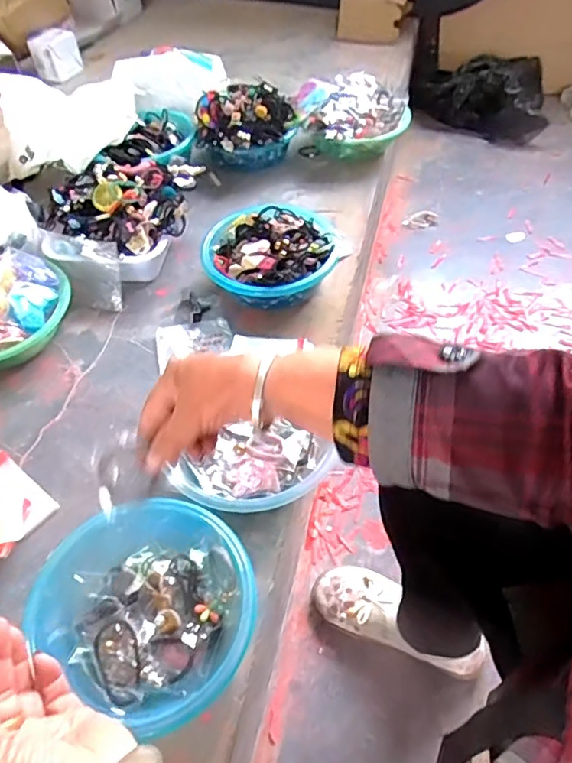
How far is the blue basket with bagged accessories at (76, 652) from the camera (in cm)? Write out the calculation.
Endpoints: (72, 689), (233, 530)
Real size ≈ 24.1 cm
Size in the image = √((233 - 72)² + (689 - 530)²) = 226 px
Focal length ≈ 530 px
Depth = focal length · real size / size in the image = 530 · 24.1 / 226 = 56.5 cm
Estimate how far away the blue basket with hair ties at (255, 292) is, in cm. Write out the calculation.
Endpoints: (199, 254), (339, 254)
Real size ≈ 24.0 cm
Size in the image = 339 - 199 = 140 px
Depth = focal length · real size / size in the image = 530 · 24.0 / 140 = 90.9 cm
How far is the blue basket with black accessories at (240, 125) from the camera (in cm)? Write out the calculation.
Endpoints: (196, 124), (298, 124)
Real size ≈ 21.5 cm
Size in the image = 298 - 196 = 102 px
Depth = focal length · real size / size in the image = 530 · 21.5 / 102 = 111.7 cm
